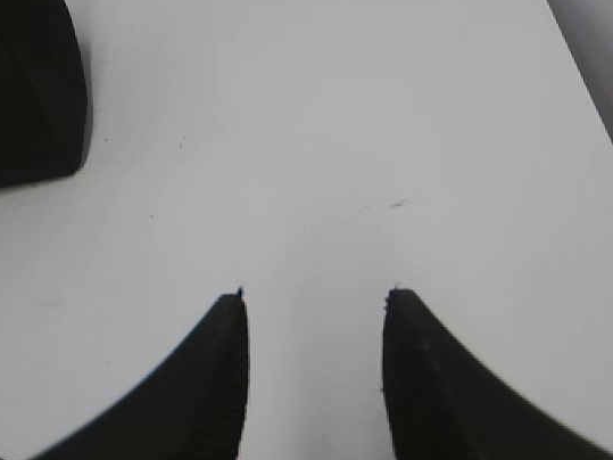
Operator: Would the spot at 512,453 be farther from the viewpoint than the spot at 430,286? Return JSON.
Robot: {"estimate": false}
Operator: Estimate the distance from the camera to the spot at 304,420. Give it in cm. Roughly is fine. Return JSON.
Robot: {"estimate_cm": 32}
Operator: Depth of the bare white table at pixel 333,140 from the viewer (cm)? Roughly is fine. Return JSON.
Robot: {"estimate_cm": 43}
Operator: Tell me whether the spot at 407,331 is closer to the camera than the spot at 271,256. Return JSON.
Robot: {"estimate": true}
Operator: Need depth of the spot at 273,246 from the camera. Give it in cm. Roughly is fine. Return JSON.
Robot: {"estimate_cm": 38}
Operator: Judge whether the spot at 407,226 lies more than 54 cm away from the camera. Return JSON.
Robot: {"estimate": false}
